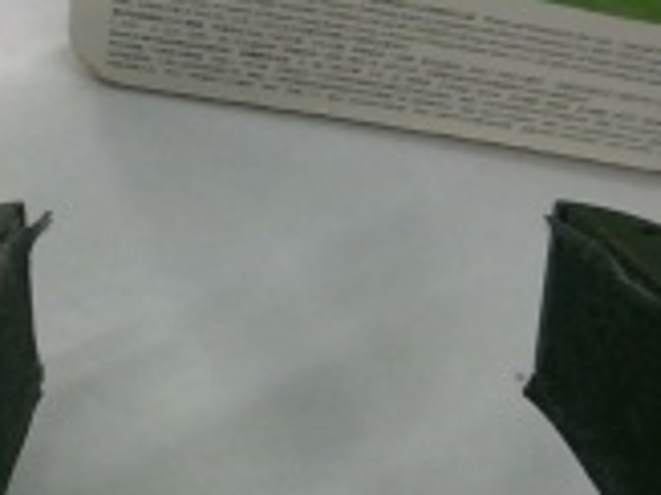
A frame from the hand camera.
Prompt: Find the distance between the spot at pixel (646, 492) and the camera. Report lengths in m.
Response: 0.081 m

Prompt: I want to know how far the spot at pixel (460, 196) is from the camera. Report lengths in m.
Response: 0.158 m

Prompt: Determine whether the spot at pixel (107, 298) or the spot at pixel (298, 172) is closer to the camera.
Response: the spot at pixel (107, 298)

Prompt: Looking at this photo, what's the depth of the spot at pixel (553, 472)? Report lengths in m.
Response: 0.136 m

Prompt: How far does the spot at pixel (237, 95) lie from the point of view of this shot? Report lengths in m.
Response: 0.152 m

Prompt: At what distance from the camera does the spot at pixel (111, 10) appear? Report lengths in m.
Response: 0.135 m

